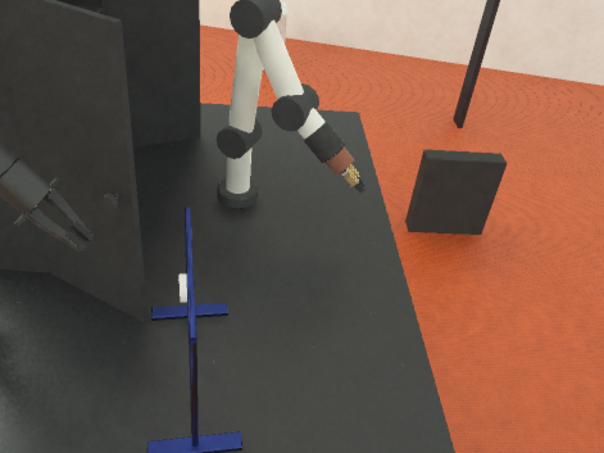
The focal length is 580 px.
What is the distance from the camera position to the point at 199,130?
5.833 feet

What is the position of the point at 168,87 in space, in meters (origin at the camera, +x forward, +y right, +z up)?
(1.645, -0.386, 0.401)

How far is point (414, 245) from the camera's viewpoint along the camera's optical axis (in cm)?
274.2

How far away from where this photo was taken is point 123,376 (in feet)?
3.626

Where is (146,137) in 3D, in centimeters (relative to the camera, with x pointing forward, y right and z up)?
(171.5, -46.6, 26.6)

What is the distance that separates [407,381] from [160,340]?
499 millimetres

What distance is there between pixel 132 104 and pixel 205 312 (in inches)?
28.33

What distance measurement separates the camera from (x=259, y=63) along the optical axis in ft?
4.274

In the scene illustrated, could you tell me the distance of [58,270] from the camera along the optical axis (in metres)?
1.262

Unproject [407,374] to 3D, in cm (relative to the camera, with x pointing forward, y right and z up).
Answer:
(117.8, 21.0, -29.4)

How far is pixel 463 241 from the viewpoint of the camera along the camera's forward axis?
2801 millimetres

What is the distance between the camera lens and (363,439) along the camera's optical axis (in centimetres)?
105.7

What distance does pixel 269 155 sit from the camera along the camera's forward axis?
5.764ft

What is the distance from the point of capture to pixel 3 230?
1.214 metres

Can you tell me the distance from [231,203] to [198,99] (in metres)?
0.390
